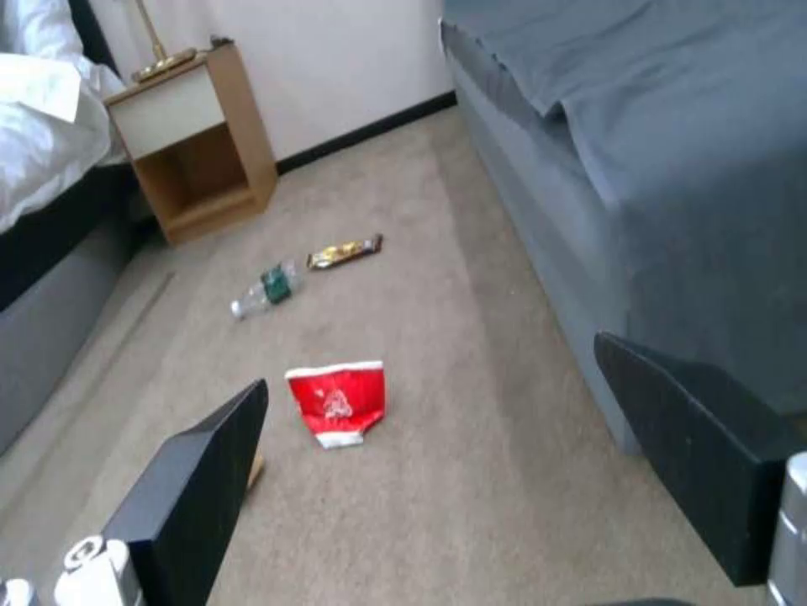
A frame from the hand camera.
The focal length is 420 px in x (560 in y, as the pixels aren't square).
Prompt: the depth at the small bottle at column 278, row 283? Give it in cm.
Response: Approx. 100 cm.

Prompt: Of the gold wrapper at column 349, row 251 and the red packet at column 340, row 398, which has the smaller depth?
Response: The red packet.

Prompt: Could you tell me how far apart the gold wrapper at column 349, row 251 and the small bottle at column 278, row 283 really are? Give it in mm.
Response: Approx. 187 mm.

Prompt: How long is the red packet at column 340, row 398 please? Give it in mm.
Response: Approx. 139 mm.

